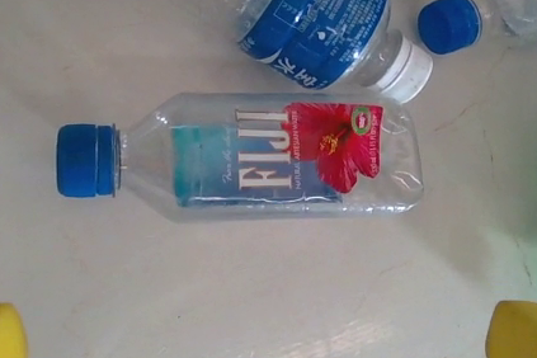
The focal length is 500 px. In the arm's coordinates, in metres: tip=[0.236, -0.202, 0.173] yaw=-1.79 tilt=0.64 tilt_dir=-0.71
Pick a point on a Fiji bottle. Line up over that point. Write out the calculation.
Fiji bottle: at (211, 156)
Spot straight below the gripper: (147, 249)
Gap right in the image ≈ 0.018 m
Gap up in the image ≈ 0.041 m
Image right, in the arm's axes = (cos(yaw), sin(yaw)) = (cos(-1.79), sin(-1.79)) = (-0.217, -0.976)
Image up, in the arm's axes = (-sin(yaw), cos(yaw)) = (0.976, -0.217)
Move = gap right × image right + gap up × image up = 0.018 × (-0.217, -0.976) + 0.041 × (0.976, -0.217) = (0.036, -0.026) m
Goal = tip + move = (0.236, -0.202) + (0.036, -0.026) = (0.272, -0.228) m
Length of the move = √(0.036² + (-0.026)²) = 0.044 m
Lined up before moving (within 0.02 m)? 0.044 ≥ 0.02, so no
